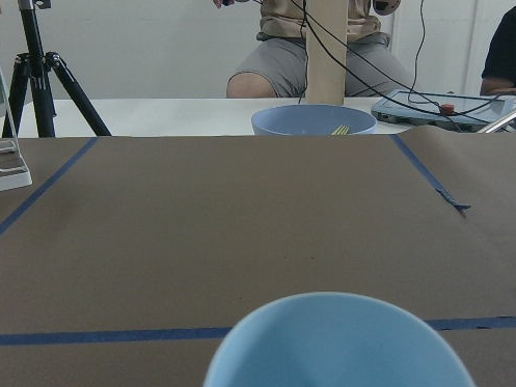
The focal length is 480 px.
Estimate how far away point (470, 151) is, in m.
0.597
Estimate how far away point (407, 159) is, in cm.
57.3
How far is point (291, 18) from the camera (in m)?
1.543
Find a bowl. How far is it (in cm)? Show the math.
Pixel: (291, 118)
Endpoints: (251, 119), (375, 119)
Span in pixels = 375 − 251 = 124 px
True span ≈ 19.7 cm
Distance = focal length × true span / span in pixels = 480 × 19.7 / 124 = 76.3 cm
